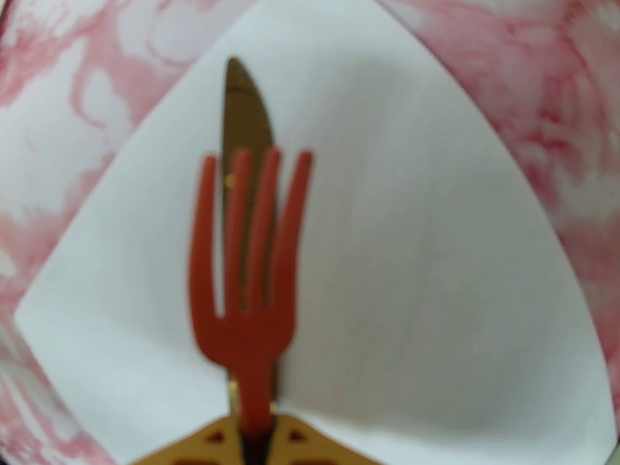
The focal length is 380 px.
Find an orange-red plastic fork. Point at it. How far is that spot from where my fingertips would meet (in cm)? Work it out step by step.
Where the fingertips would meet: at (267, 438), depth ≈ 9.0 cm
Orange-red plastic fork: at (245, 340), depth ≈ 7.9 cm
Ahead = object depth - fingertip depth = 7.9 - 9.0 = -1.1 cm
Right of the fingertips ≈ -0.5 cm
Down from the fingertips ≈ -3.0 cm
Total distance = sqrt(ahead^2 + right^2 + down^2) = sqrt((-1.1)^2 + (-0.5)^2 + (-3.0)^2) = 3.2 cm
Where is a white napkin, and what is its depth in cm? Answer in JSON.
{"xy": [446, 352], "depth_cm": 8.6}
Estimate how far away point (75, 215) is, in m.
0.13
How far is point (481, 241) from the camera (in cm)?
7.7
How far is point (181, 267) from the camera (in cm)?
11.1
